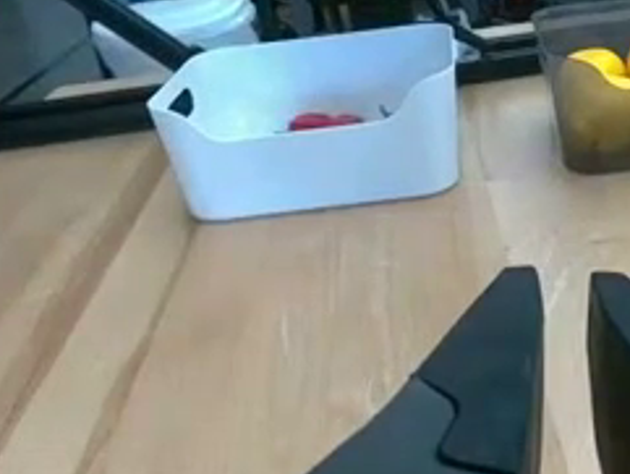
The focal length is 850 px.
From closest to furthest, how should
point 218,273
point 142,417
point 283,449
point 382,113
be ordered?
point 283,449, point 142,417, point 218,273, point 382,113

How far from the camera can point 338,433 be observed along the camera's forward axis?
1.207ft

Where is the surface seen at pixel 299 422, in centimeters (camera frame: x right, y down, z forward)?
(-0.5, 7.9, 37.9)

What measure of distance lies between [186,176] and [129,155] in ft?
0.55

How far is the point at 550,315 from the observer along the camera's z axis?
0.41 meters

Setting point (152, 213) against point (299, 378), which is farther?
point (152, 213)

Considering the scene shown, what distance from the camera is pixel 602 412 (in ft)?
0.30

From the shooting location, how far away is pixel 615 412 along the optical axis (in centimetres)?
8.7

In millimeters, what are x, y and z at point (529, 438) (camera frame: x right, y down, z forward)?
(17, 16, 68)

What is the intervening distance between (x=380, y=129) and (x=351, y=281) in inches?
4.12

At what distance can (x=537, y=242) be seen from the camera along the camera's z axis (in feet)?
1.54

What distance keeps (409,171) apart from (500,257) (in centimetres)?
10.1

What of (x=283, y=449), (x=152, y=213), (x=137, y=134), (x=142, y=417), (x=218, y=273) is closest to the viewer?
(x=283, y=449)

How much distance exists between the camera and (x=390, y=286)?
1.510ft

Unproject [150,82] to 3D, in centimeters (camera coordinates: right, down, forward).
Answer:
(-15.2, -14.8, 84.4)

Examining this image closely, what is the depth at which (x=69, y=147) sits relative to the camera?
761 mm

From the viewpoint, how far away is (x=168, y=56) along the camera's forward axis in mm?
761

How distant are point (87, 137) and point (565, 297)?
0.49 metres

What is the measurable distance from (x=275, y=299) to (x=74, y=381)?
0.339 feet

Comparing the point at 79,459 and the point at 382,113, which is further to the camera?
the point at 382,113

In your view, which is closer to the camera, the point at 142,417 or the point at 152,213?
the point at 142,417

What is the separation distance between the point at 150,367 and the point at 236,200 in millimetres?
151

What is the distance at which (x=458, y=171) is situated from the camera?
0.56 m
